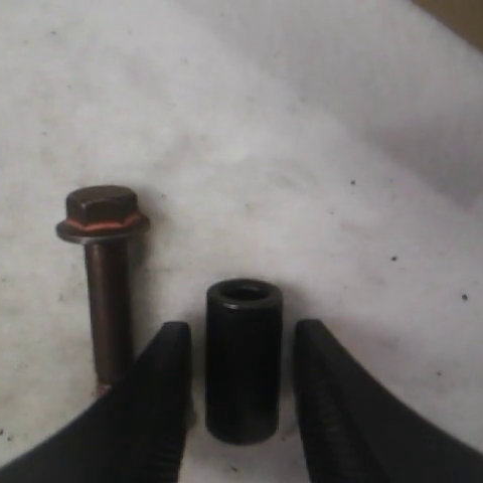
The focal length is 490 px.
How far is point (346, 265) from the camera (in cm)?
12.0
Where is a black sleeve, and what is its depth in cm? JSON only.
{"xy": [244, 363], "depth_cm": 11.1}
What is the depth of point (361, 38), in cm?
10.9
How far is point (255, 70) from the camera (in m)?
0.11
